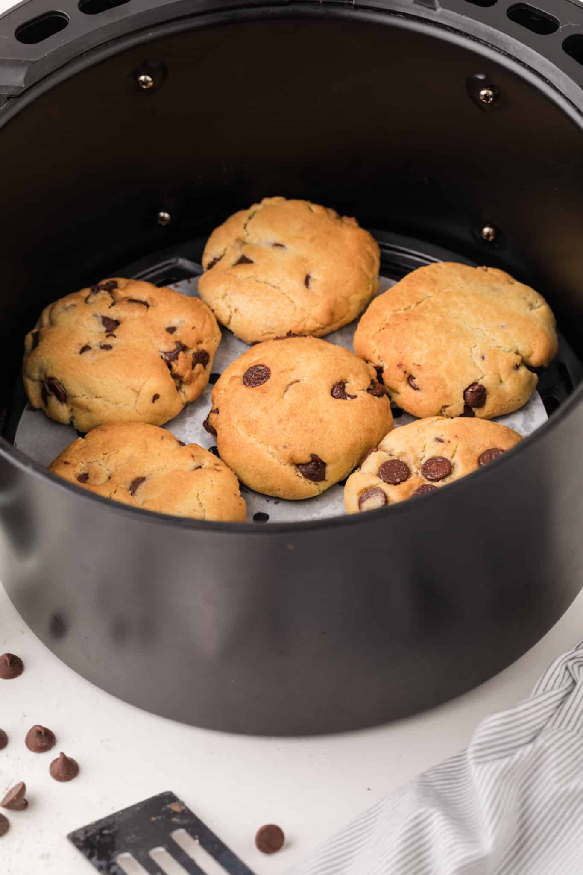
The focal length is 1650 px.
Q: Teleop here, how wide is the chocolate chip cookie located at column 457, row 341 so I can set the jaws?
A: 7.7 centimeters wide.
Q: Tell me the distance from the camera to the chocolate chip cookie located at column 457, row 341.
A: It's 62.2 centimeters away.
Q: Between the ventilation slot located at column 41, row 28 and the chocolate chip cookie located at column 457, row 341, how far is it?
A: Straight line: 19.6 centimeters.
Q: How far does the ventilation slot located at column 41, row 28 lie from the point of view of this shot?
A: The depth is 62.0 centimeters.
